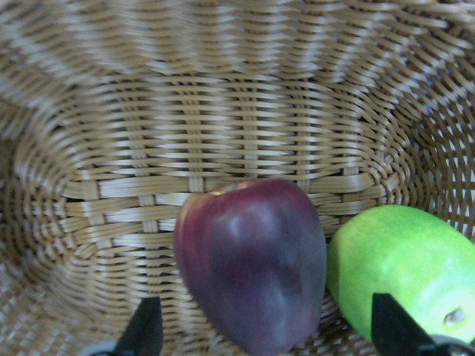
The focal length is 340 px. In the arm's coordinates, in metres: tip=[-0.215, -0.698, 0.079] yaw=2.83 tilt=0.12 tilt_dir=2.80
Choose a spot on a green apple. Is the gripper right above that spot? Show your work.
Green apple: pixel (398, 250)
Spot straight below the gripper: (264, 303)
Gap right in the image ≈ 0.071 m
Gap up in the image ≈ 0.018 m
Image right, in the arm's axes = (cos(yaw), sin(yaw)) = (cos(2.83), sin(2.83)) = (-0.952, 0.307)
Image up, in the arm's axes = (-sin(yaw), cos(yaw)) = (-0.307, -0.952)
Move = gap right × image right + gap up × image up = 0.071 × (-0.952, 0.307) + 0.018 × (-0.307, -0.952) = (-0.073, 0.005) m
New position = tip + move = (-0.215, -0.698) + (-0.073, 0.005) = (-0.288, -0.693) m
Length of the move = √((-0.073)² + 0.005²) = 0.073 m
Lined up (within 0.02 m)? 0.073 ≥ 0.02, so no
